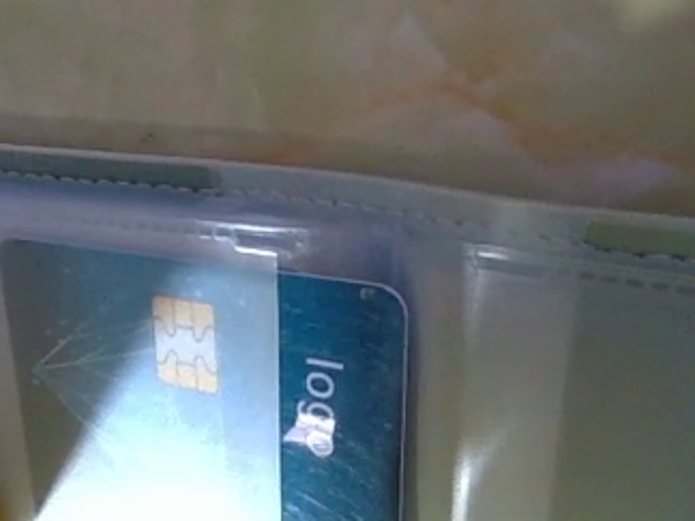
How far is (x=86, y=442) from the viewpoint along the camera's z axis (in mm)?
105

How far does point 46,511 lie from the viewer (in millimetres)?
113

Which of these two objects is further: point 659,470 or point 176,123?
point 176,123

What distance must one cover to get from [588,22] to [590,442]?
39 millimetres

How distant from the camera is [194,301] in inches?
3.61

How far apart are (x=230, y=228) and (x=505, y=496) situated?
0.131 feet

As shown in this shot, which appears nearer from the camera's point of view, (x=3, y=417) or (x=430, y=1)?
(x=430, y=1)

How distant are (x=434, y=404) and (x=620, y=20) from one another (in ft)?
0.131

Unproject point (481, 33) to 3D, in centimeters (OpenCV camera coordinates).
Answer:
(1.3, -2.2, 8.4)

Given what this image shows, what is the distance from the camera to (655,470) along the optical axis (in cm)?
7.8

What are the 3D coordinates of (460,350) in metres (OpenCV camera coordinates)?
(0.011, 0.009, 0.083)

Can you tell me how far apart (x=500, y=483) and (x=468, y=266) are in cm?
2.3

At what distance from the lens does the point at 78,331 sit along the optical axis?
0.101 m

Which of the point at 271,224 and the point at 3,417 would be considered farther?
the point at 3,417

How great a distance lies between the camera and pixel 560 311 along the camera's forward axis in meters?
0.079

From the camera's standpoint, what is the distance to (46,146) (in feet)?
0.365

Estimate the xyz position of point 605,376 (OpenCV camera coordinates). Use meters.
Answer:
(0.024, 0.011, 0.079)

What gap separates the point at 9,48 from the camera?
11.2cm

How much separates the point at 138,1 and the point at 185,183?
2.2 centimetres

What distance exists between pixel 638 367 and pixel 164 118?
0.062m

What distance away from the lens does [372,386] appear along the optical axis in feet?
0.282
